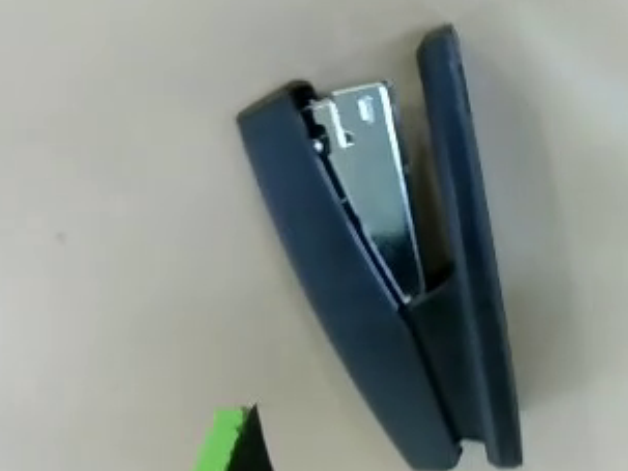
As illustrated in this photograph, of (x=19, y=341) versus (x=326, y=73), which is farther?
(x=19, y=341)

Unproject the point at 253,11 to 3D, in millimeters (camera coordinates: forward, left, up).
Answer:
(213, 19, 65)

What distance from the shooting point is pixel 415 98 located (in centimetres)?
20.0

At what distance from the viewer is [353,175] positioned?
196mm

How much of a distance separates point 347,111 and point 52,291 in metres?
0.119

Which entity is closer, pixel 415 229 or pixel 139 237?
pixel 415 229

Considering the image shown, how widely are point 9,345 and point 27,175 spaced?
0.061 m

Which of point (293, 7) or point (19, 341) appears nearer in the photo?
point (293, 7)

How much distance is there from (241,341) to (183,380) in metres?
0.025

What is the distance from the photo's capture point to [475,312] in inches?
7.54

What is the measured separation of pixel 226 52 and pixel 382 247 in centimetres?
7.5

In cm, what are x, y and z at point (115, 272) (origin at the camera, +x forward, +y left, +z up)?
(23.6, 6.4, -1.2)

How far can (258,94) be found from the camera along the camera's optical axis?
0.218 m

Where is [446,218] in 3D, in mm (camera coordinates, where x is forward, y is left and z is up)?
(193, -35, 4)

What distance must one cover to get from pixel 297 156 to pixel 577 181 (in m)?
0.082

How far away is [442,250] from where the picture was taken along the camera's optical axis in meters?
0.196

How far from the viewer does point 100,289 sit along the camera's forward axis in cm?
23.8

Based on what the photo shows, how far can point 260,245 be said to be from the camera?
0.227 m

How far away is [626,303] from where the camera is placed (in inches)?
8.38

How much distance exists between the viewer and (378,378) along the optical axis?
0.664 ft

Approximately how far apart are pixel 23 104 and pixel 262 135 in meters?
0.090
